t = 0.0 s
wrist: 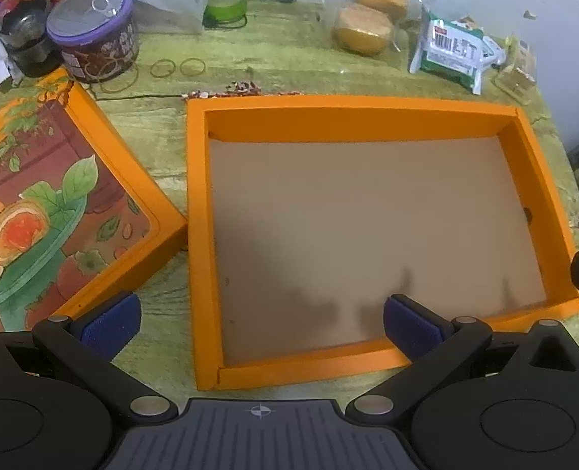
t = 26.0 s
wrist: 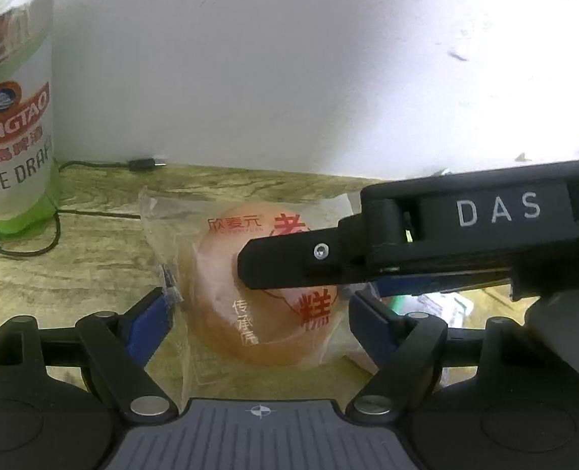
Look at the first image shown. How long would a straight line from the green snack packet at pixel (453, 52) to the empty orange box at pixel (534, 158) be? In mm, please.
169 millimeters
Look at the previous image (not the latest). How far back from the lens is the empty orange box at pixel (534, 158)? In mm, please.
366 millimeters
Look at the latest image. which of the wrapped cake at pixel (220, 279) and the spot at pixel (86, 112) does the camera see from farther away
the spot at pixel (86, 112)
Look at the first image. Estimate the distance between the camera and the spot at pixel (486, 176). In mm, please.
401 millimeters
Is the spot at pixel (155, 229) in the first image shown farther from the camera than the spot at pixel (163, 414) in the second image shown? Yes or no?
yes
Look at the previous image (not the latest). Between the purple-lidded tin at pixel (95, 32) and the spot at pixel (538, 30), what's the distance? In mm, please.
665 millimeters
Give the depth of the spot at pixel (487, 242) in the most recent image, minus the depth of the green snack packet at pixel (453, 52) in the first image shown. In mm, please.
-346 millimeters
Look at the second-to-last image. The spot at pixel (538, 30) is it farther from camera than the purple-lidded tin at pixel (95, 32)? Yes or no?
yes
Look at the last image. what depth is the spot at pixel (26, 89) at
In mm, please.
122 millimeters
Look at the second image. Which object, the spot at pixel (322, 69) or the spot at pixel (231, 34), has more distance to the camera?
the spot at pixel (322, 69)
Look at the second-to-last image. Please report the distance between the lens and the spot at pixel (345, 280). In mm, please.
339 millimeters
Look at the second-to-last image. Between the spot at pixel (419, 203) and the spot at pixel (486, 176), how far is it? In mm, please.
107 millimeters
